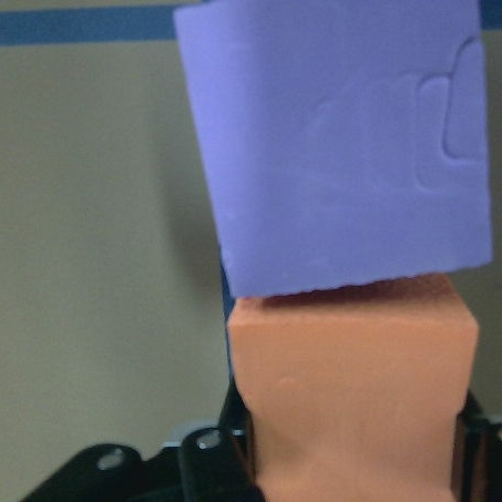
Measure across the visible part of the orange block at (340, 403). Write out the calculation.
Physical span ≈ 5.1 cm
Edges: (246, 403), (463, 403)
Span in the image = 463 − 246 = 217 px
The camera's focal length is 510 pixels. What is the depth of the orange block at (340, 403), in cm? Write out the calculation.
Depth = focal length × physical span ÷ span in the image = 510 × 5.1 ÷ 217 = 12.0 cm
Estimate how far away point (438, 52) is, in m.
0.094
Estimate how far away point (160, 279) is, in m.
0.175
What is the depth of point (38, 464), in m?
0.194
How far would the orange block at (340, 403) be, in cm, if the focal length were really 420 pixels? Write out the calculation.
Depth = focal length × physical span ÷ span in the image = 420 × 5.1 ÷ 217 = 9.9 cm
